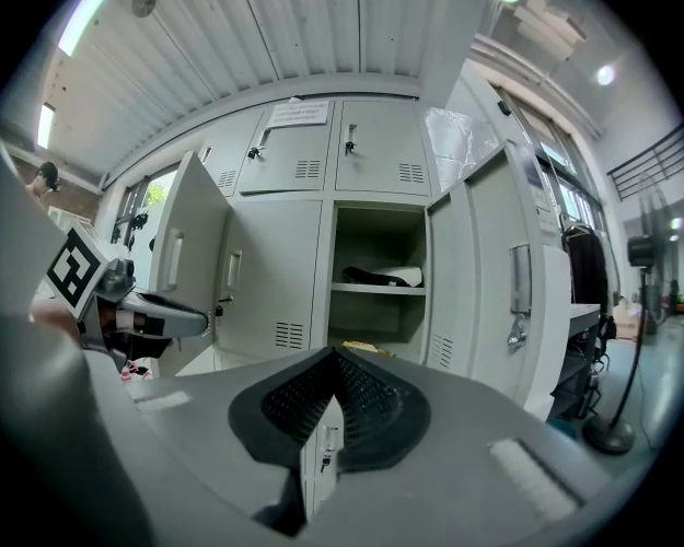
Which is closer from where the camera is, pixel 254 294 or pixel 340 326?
pixel 254 294

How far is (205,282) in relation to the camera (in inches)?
13.34

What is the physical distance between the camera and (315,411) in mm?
83

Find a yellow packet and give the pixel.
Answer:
[363, 347]

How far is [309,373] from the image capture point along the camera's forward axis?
79mm

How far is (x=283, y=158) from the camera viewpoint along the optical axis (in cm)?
41.6

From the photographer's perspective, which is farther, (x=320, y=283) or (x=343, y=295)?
(x=343, y=295)

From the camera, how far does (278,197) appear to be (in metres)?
0.406

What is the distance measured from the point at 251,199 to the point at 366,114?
472 mm

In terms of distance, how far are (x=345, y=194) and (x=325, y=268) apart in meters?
0.199

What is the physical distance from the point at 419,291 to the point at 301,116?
0.684 m

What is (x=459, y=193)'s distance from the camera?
0.866 ft

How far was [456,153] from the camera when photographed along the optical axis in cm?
46.1

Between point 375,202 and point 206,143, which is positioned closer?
point 375,202

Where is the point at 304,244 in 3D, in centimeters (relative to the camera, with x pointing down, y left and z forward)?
(-7.1, 9.1, 39.3)

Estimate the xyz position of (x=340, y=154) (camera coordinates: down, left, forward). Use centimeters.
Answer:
(-33.9, 0.2, 41.0)

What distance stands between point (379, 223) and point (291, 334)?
0.435 m

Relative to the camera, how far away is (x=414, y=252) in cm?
59.7
